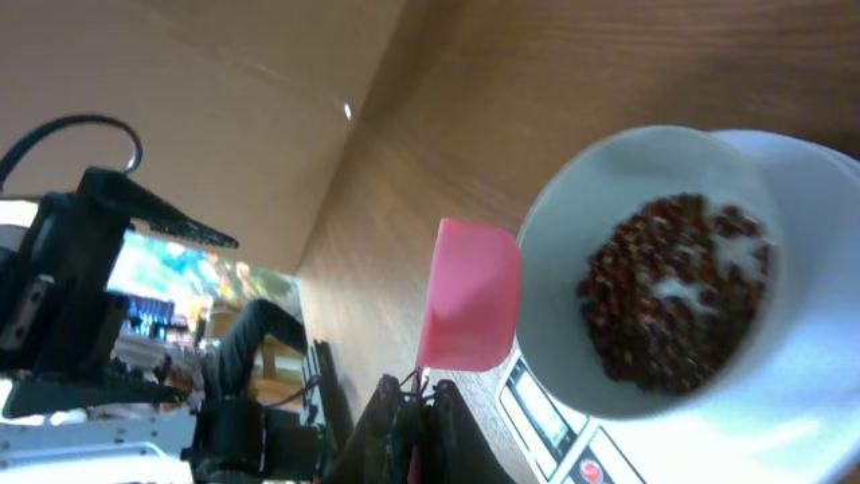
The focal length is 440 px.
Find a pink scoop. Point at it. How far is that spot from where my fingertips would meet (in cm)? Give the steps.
Where the fingertips would meet: at (425, 401), depth: about 9.5 cm
Pink scoop: at (476, 266), depth: about 10.6 cm
Forward = object depth - fingertip depth = 10.6 - 9.5 = 1.1 cm
Right of the fingertips: about 1.2 cm
Down from the fingertips: about -2.9 cm
Distance = sqrt(forward^2 + right^2 + down^2) = sqrt(1.1^2 + 1.2^2 + (-2.9)^2) = 3.3 cm
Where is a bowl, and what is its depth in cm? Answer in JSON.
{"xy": [655, 162], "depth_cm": 19.5}
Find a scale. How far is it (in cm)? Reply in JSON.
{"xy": [581, 449], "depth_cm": 24.0}
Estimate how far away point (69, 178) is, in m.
0.81
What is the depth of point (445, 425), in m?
0.07
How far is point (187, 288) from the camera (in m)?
2.50
